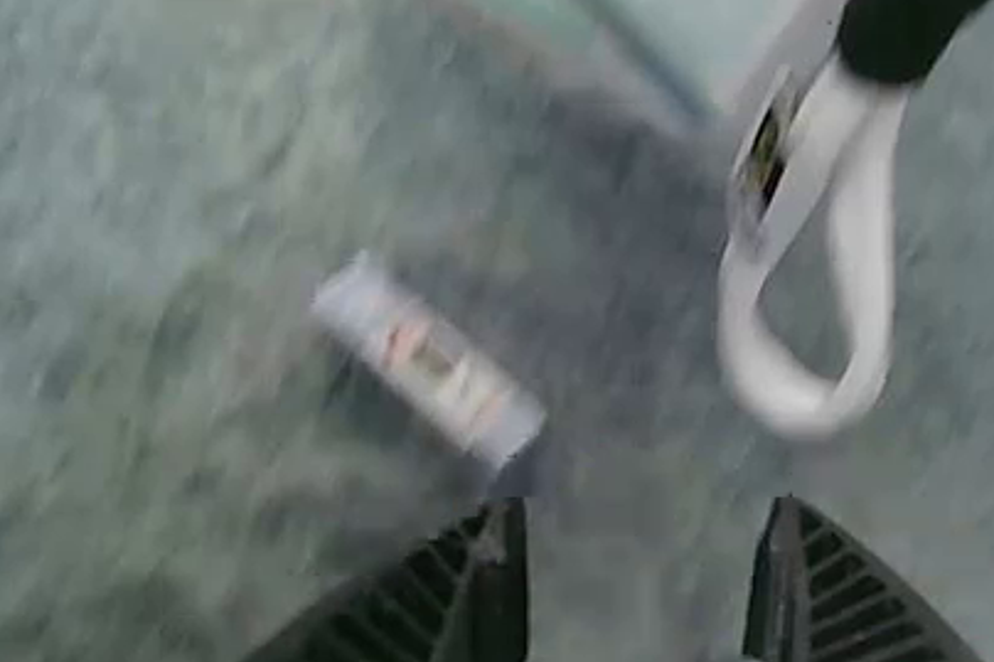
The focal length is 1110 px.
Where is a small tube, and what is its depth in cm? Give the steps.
Location: (429, 360)
Endpoints: (329, 277), (525, 450)
Span in pixels = √((525 - 329)² + (450 - 277)²) = 261 px
Real span ≈ 6.5 cm
Distance from the camera = focal length × real span / span in pixels = 1110 × 6.5 / 261 = 27.6 cm
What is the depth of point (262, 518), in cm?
24.9
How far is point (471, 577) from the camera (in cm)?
11.5
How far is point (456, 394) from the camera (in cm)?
26.2
